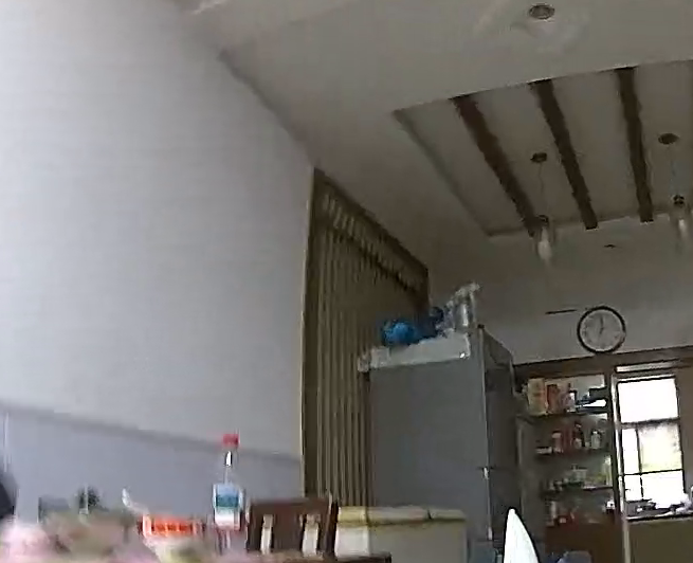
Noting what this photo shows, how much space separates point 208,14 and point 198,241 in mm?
931

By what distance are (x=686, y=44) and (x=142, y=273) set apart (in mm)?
2346

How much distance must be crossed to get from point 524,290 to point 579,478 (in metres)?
1.57

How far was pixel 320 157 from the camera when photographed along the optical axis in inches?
137.21

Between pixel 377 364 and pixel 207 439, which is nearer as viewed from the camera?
pixel 207 439

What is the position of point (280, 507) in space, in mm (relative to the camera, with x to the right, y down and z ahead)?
(-196, 600, 1698)

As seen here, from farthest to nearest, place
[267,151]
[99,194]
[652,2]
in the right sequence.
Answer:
[267,151], [652,2], [99,194]

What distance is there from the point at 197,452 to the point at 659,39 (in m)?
2.46

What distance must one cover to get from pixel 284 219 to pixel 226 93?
2.149ft

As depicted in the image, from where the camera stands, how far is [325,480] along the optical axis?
115.27 inches

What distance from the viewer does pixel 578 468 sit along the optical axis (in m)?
4.54

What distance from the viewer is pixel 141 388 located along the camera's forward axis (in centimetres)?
202.6

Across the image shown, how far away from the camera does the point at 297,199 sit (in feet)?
10.47

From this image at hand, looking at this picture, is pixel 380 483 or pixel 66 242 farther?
pixel 380 483

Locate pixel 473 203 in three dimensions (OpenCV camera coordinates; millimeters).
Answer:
(791, -502, 4087)

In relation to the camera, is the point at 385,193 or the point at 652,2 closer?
the point at 652,2

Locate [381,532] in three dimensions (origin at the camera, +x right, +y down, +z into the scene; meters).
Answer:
(0.089, 0.772, 1.914)

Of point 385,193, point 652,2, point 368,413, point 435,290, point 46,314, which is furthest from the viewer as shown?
point 435,290

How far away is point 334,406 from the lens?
3.17 metres

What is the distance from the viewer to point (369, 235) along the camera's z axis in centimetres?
390.3

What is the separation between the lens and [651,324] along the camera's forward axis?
453.4cm

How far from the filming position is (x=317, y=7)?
2.46 m

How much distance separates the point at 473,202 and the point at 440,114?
1000 mm
